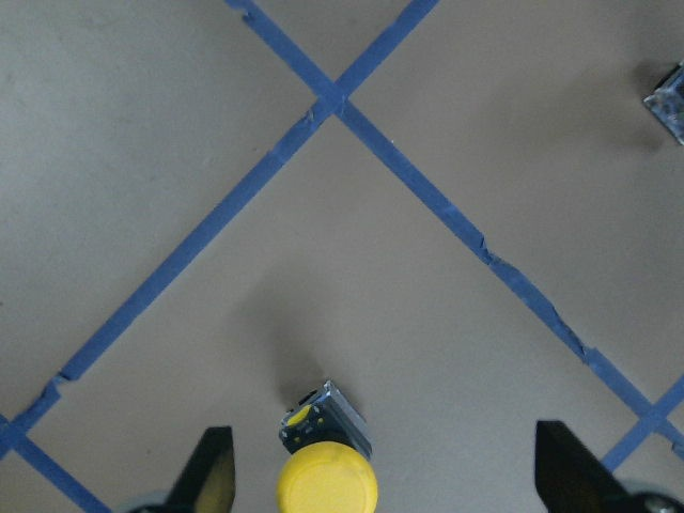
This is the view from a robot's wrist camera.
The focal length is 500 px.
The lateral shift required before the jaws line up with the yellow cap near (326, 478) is 1.9 cm left.
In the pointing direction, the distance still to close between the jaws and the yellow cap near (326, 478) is 2.1 cm.
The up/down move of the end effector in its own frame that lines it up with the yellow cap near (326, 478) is 2.6 cm down.
